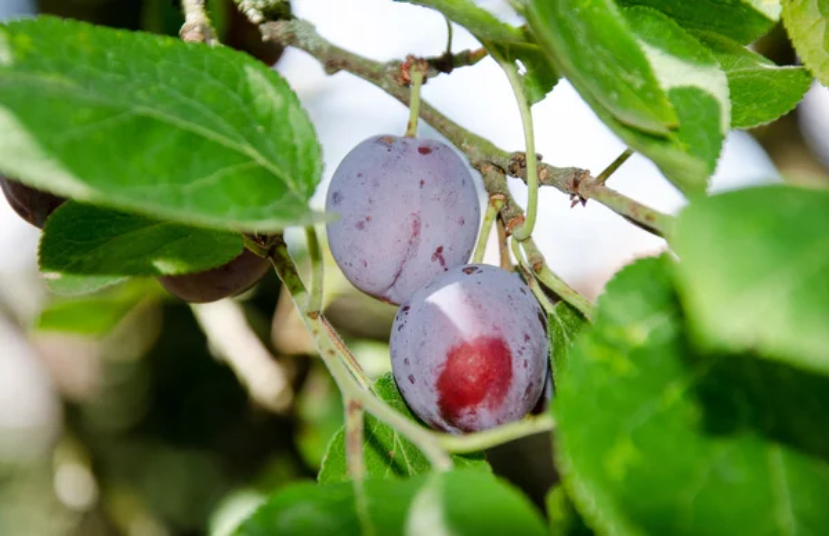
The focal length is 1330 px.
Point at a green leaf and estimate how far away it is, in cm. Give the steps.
Position in the image: (129, 245)
Opposite edges: (40, 239), (241, 252)
Apparent span = sqrt((241 - 40)^2 + (252 - 239)^2) = 201 px
Physical span: about 4.9 cm
Depth = focal length * physical span / apparent span = 1330 * 4.9 / 201 = 32.4 cm
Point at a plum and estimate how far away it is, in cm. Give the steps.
Position in the image: (470, 350)
Opposite edges: (452, 433), (491, 267)
Apparent span = sqrt((491 - 452)^2 + (433 - 267)^2) = 171 px
Physical span: about 3.8 cm
Depth = focal length * physical span / apparent span = 1330 * 3.8 / 171 = 29.6 cm
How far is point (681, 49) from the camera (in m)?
0.28
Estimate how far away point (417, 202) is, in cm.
31.4
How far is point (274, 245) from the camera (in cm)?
32.0
